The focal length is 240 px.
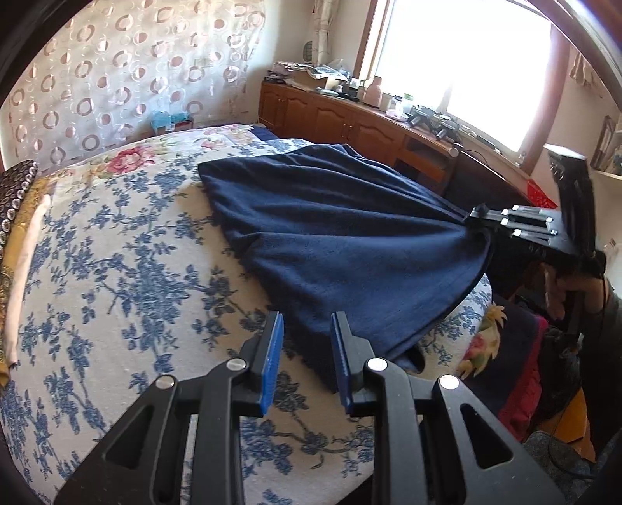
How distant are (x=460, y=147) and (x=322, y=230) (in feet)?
1.97

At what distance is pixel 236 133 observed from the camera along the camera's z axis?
3.839 ft

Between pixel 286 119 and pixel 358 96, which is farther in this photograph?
pixel 286 119

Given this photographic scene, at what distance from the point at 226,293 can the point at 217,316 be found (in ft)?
0.08

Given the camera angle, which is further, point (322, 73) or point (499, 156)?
point (322, 73)

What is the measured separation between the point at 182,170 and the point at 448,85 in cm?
170.4

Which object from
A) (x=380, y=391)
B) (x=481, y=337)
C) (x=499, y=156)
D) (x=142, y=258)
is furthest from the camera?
(x=499, y=156)

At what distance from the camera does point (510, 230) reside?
17.3 cm

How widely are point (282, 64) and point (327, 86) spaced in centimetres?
53.9

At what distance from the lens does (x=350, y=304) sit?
170 millimetres

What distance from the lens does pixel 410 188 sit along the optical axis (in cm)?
29.7

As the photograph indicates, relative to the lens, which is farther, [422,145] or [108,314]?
[422,145]

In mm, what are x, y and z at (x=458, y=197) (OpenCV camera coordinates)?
(476, -193, 635)

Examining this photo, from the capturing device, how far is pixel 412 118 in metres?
1.15

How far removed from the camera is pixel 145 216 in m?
0.23

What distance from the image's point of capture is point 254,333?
17.1 centimetres

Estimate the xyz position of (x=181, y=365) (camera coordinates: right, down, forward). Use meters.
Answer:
(-0.091, 0.076, 0.139)

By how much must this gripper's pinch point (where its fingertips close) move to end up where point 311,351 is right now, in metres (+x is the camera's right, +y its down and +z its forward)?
(0.002, 0.032, 0.031)

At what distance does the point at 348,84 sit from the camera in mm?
1452

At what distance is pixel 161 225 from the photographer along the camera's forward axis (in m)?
0.22

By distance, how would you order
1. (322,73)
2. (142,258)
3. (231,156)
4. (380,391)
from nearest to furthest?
1. (380,391)
2. (142,258)
3. (231,156)
4. (322,73)

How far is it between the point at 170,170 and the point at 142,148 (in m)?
0.95

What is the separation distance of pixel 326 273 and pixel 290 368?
0.08 metres

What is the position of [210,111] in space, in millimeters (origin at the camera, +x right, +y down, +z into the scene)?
(-831, -1238, 1611)

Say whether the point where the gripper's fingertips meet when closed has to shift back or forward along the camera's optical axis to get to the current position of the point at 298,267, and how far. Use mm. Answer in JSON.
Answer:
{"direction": "forward", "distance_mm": 58}

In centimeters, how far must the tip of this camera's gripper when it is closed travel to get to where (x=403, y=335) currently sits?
7.6

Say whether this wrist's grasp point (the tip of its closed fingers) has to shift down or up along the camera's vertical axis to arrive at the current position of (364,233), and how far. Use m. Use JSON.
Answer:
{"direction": "up", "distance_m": 0.059}
